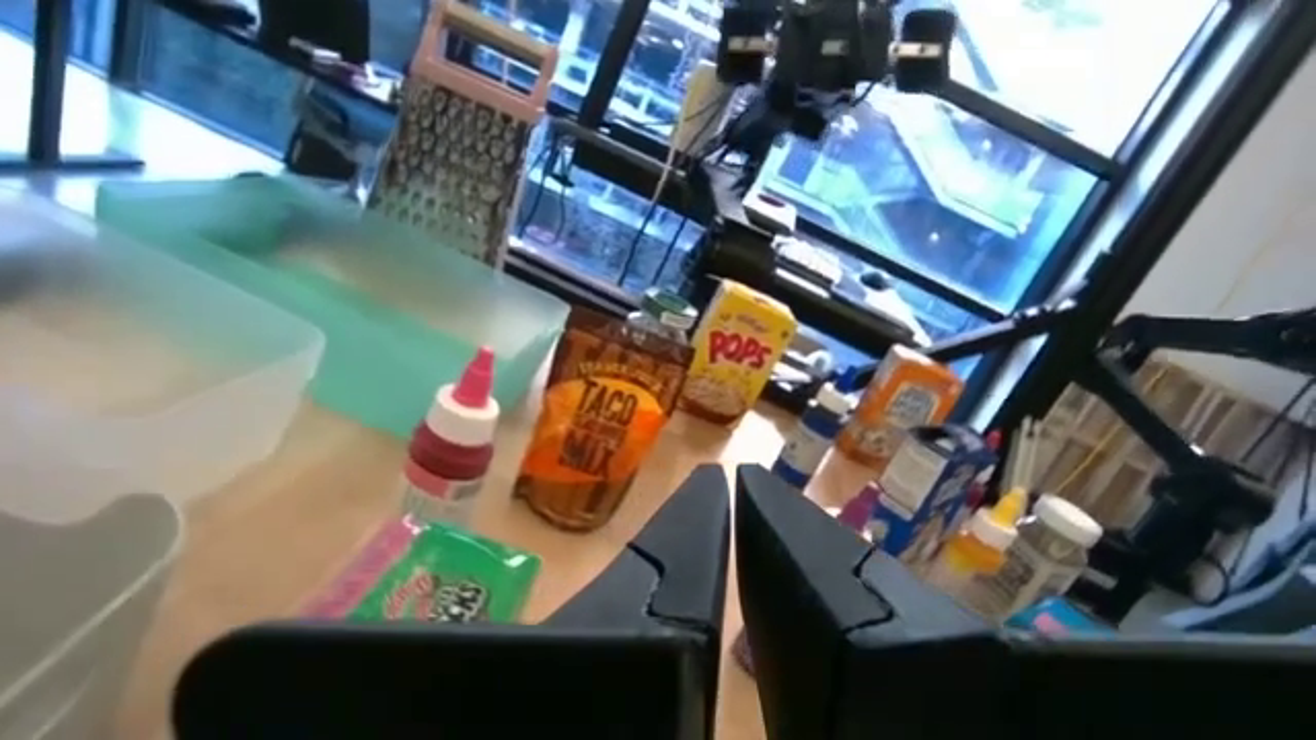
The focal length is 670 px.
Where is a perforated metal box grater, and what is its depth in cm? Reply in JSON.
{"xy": [457, 153], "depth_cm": 58.5}
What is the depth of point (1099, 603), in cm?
76.8
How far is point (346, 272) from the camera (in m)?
0.56
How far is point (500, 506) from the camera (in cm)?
38.6
